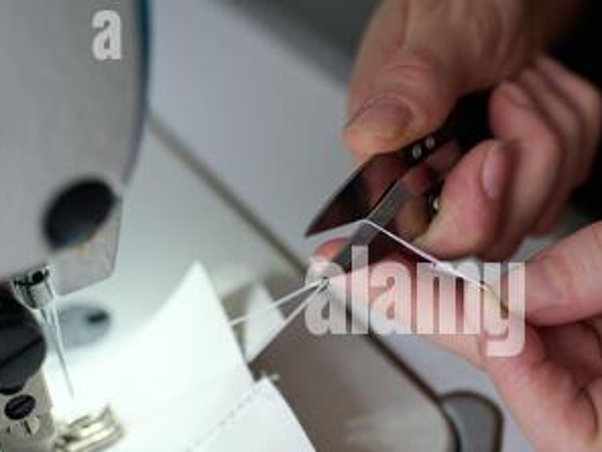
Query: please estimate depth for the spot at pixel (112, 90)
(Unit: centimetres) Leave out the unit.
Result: 28.3
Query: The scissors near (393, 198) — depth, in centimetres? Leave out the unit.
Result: 36.8
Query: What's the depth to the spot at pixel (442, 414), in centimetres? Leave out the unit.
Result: 39.1
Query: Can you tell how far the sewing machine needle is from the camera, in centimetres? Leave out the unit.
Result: 36.3
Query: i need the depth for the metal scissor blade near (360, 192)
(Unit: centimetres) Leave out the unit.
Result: 36.0
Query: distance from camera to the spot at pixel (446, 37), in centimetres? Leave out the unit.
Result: 42.3
